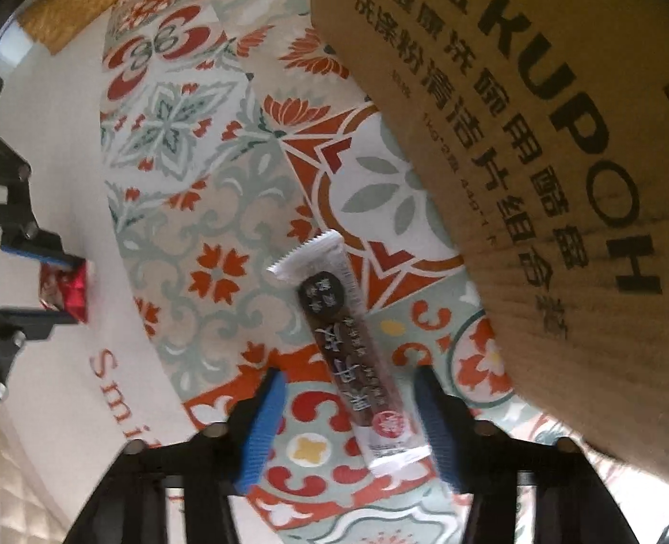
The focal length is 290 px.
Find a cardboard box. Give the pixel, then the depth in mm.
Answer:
(559,169), 45 mm

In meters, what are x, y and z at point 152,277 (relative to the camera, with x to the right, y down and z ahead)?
(-0.090, 0.001, 0.126)

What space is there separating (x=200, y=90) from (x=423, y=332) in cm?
17.4

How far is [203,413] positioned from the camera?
0.12 metres

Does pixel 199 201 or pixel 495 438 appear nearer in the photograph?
pixel 495 438

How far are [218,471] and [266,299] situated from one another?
76 mm

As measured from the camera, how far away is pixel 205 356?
12.3 centimetres

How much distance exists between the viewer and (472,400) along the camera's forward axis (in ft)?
0.40

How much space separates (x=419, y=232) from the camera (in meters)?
0.12

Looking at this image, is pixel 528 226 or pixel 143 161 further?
pixel 143 161

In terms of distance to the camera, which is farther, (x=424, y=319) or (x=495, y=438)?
(x=424, y=319)

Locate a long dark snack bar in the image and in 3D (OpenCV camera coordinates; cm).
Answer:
[352,350], at (0.6, 2.9, 10.6)

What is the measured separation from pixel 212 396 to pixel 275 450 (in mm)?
40

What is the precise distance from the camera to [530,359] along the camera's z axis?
0.289 ft

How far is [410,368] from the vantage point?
0.12m

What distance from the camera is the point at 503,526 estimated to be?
0.04m

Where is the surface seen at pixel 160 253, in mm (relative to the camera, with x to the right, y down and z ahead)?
(-86, -11, 126)

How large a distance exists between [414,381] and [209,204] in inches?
4.80

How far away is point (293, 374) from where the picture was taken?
0.403 feet
